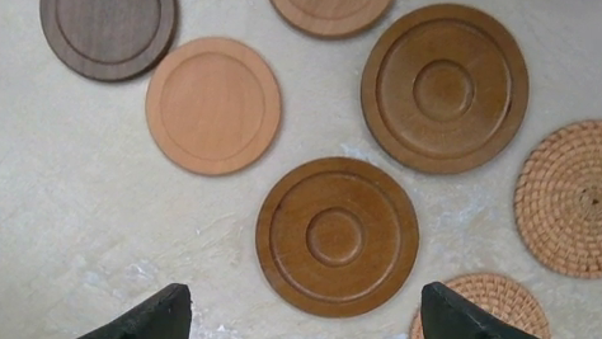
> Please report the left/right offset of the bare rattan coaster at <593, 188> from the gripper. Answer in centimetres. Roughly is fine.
Right: 20cm
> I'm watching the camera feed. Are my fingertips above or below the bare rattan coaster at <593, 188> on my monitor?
Below
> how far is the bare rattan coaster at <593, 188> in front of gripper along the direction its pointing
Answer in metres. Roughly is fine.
0.16m
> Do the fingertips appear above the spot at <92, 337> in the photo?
Yes
